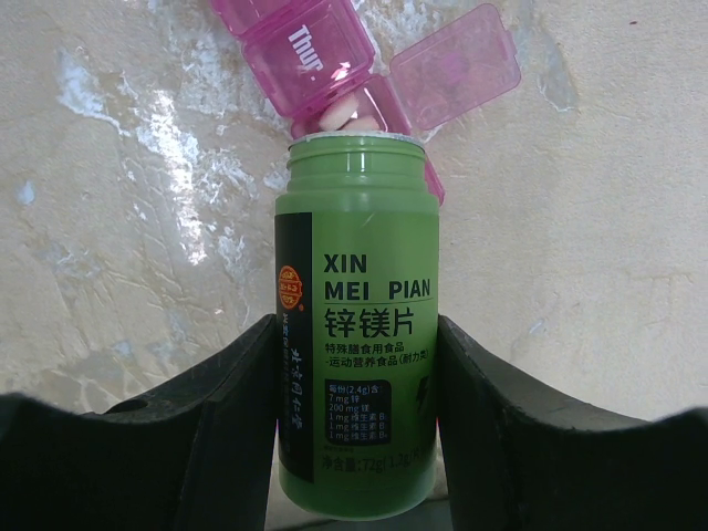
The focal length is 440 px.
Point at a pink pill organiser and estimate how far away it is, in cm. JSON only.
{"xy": [308, 50], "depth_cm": 14.4}
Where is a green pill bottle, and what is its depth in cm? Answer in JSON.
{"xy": [357, 232], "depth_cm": 10.9}
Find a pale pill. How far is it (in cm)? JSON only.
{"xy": [343, 110], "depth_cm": 16.1}
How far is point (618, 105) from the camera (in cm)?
18.7
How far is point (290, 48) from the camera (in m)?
0.143
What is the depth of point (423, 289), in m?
0.118
